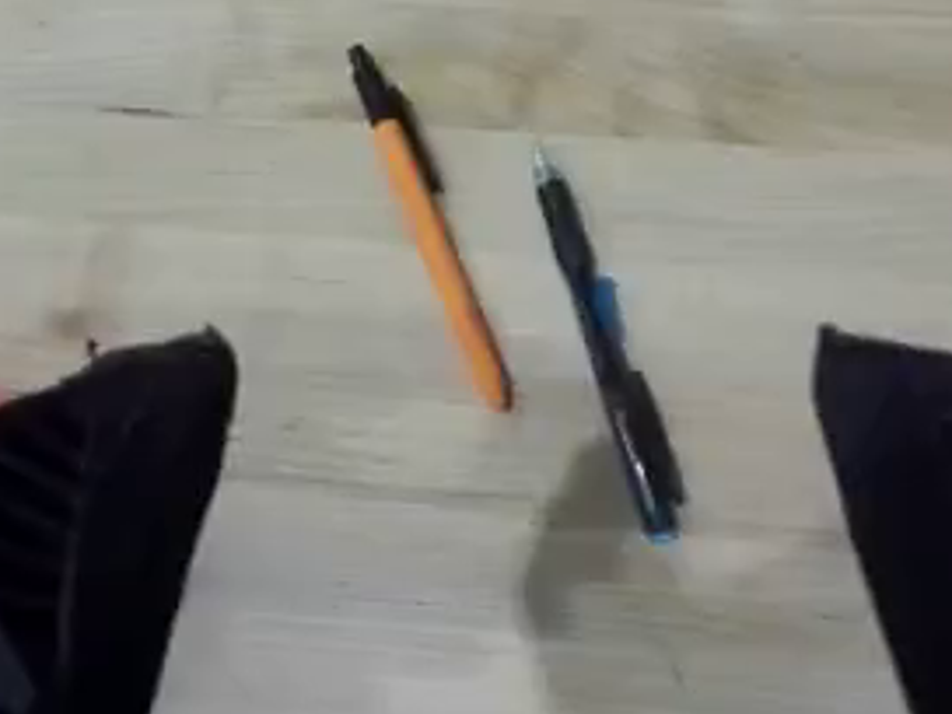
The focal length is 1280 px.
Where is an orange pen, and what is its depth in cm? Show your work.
Location: (404, 152)
Endpoints: (359, 45), (508, 408)
Span in the image = sqrt((508 - 359)^2 + (408 - 45)^2) = 392 px
Physical span ≈ 14.7 cm
Depth = focal length * physical span / span in the image = 1280 * 14.7 / 392 = 48.0 cm
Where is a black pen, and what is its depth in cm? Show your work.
Location: (628, 404)
Endpoints: (555, 168), (671, 535)
Span in the image = sqrt((671 - 555)^2 + (535 - 168)^2) = 385 px
Physical span ≈ 13.3 cm
Depth = focal length * physical span / span in the image = 1280 * 13.3 / 385 = 44.2 cm
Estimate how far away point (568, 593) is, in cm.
42.6
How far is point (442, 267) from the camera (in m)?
0.451
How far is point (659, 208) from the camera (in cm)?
45.1
